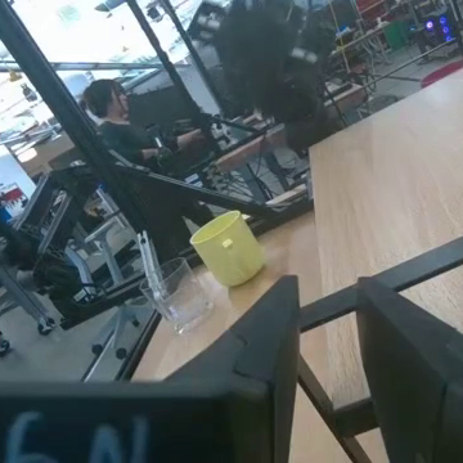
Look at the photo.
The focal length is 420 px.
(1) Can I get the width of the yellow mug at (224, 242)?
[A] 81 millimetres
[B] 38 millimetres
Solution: A
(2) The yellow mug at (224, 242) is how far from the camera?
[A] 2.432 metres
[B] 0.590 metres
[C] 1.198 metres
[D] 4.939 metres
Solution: B
